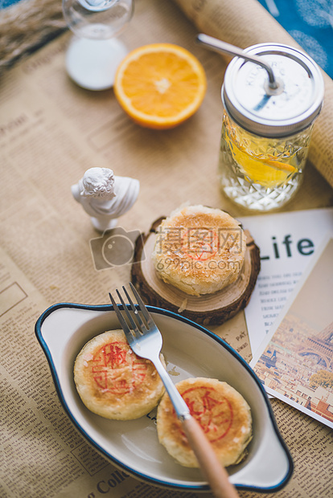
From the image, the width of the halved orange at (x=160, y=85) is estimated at 7.5 centimeters.
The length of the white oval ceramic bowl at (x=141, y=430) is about 21.0 centimeters.
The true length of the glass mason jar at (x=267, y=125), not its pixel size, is 11.9 centimeters.
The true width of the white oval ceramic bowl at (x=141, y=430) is 11.6 centimeters.
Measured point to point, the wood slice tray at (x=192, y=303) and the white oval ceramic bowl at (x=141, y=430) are 10.4 centimeters apart.
